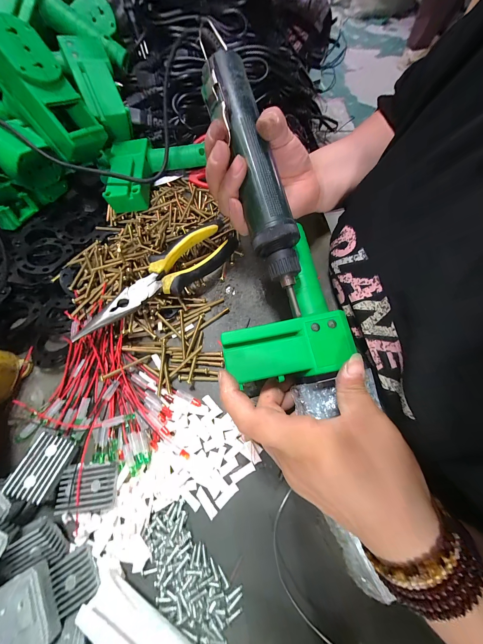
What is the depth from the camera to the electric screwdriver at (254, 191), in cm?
21.1
